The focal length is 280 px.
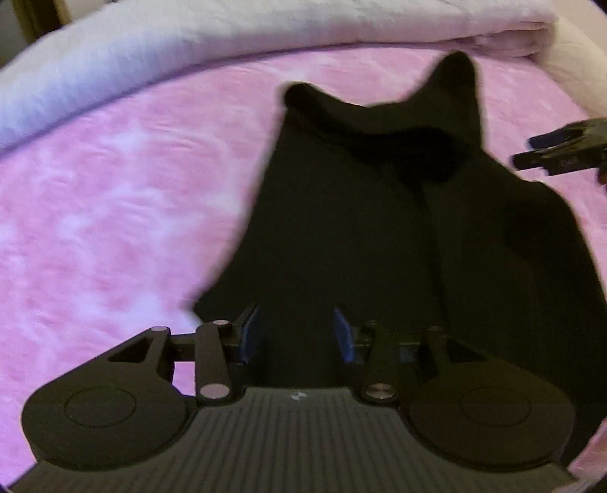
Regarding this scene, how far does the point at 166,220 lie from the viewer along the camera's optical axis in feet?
0.906

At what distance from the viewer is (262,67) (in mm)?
415

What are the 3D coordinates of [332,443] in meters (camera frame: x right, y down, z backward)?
(0.006, 0.038, -0.047)

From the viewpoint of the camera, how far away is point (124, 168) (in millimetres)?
309

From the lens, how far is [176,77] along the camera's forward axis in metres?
0.387

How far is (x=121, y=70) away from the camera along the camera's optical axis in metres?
0.322

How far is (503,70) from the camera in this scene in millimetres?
542

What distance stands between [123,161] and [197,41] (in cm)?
23.7

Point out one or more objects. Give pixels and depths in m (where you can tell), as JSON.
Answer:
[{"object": "black garment", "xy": [398, 235]}, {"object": "pink bedspread", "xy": [114, 212], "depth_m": 0.279}, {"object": "folded pale lilac blanket", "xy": [190, 49], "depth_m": 0.354}]

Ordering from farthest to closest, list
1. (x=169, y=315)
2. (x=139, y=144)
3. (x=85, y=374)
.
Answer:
(x=139, y=144)
(x=169, y=315)
(x=85, y=374)

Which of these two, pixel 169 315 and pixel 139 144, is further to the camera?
pixel 139 144

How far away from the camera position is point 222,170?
0.305 meters

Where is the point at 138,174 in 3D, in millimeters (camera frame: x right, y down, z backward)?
(-205, -97, -303)

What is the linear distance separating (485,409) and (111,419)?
0.086 m

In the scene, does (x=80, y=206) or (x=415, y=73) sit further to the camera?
(x=415, y=73)

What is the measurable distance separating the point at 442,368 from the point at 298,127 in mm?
314

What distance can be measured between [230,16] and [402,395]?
552mm

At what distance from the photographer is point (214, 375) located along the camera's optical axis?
0.069 m
